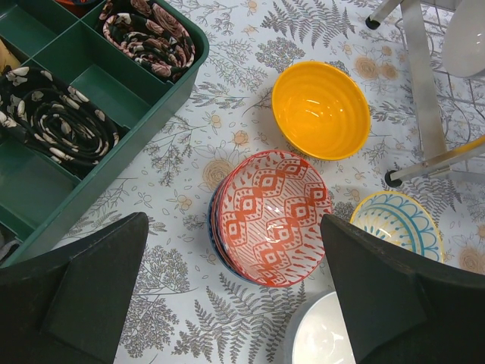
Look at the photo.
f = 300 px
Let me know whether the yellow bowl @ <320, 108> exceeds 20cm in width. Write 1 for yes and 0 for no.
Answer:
0
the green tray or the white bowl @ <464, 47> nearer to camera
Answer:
The green tray
